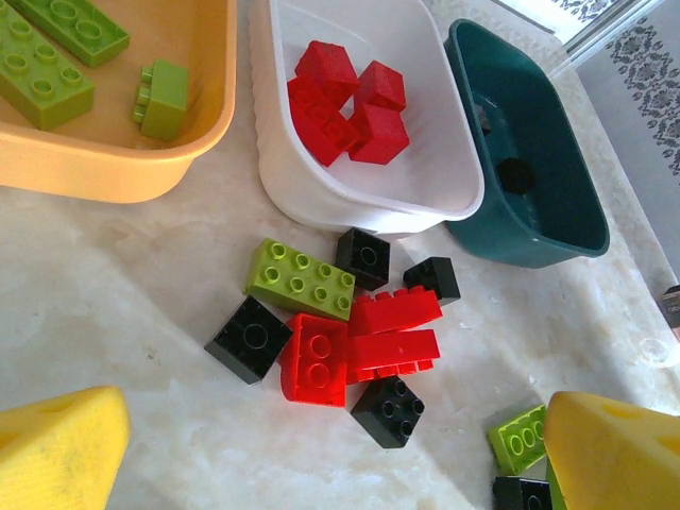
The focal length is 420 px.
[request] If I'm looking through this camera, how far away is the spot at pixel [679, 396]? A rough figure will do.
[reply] Its depth is about 47cm.
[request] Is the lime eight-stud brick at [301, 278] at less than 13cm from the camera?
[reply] Nope
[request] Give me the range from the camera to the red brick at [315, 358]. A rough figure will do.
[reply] Approximately 23cm.
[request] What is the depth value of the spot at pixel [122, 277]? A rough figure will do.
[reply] Roughly 21cm from the viewpoint.
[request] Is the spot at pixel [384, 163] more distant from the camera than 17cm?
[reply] Yep
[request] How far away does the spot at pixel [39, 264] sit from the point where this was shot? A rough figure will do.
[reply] 20cm, roughly.
